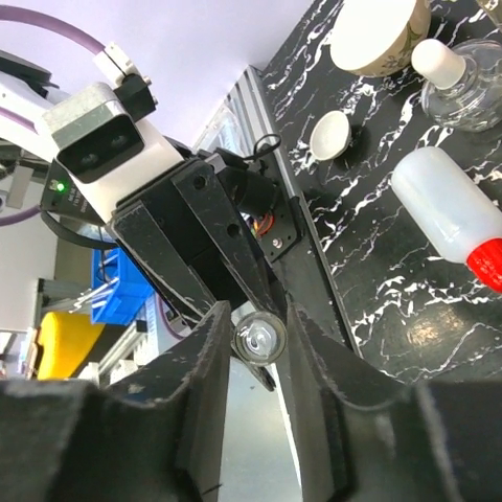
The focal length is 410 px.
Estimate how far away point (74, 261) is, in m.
2.318
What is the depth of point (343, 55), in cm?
47.0
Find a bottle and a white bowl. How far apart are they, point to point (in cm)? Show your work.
Bottle: pixel (451, 209), depth: about 34.4 cm
White bowl: pixel (333, 133), depth: about 52.8 cm
Offset across the image: about 13.7 cm
Depth offset = 52.8 - 34.4 = 18.4 cm
Straight-line distance = sqrt(offset across the image^2 + depth offset^2) = sqrt(13.7^2 + 18.4^2) = 22.9 cm
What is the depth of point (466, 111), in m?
0.354
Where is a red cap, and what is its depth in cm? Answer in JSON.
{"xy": [495, 264], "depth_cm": 31.6}
